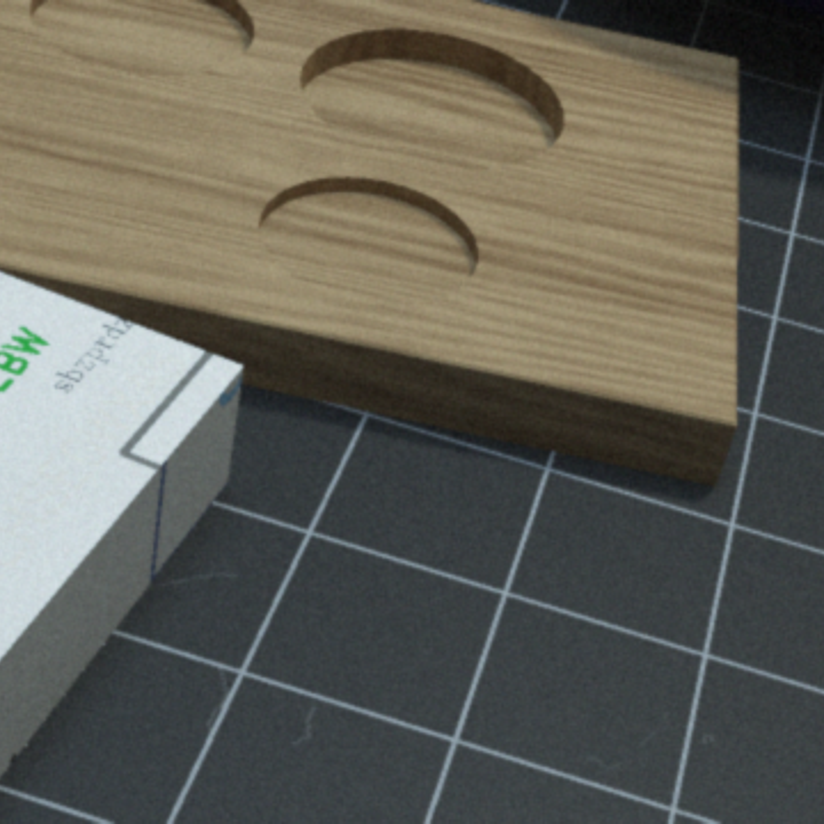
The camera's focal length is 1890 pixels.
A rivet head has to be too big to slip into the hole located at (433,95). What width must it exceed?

5.1 cm

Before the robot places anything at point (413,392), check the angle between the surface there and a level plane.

90°

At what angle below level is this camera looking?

39°

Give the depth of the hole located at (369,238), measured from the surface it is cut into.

0.3 cm

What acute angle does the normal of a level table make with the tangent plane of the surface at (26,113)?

90°

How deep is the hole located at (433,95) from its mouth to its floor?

0.7 cm

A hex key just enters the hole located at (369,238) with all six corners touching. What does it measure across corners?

3.8 cm

